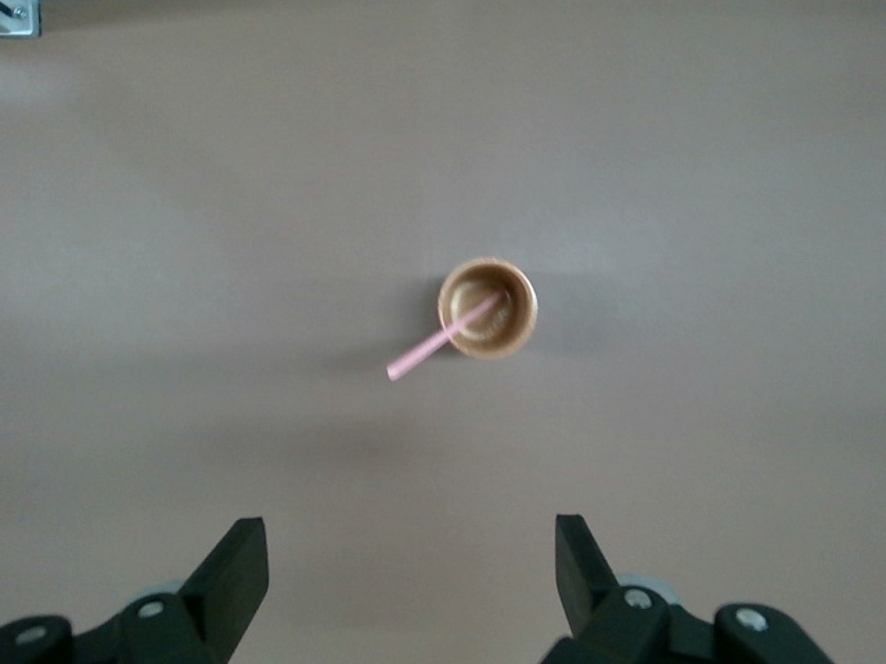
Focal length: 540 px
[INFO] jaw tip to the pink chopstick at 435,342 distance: 27.2 cm.
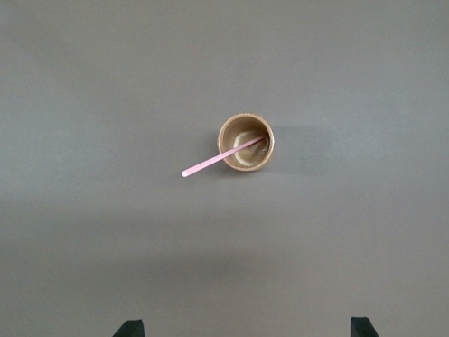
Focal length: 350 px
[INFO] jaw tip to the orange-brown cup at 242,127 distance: 42.8 cm.
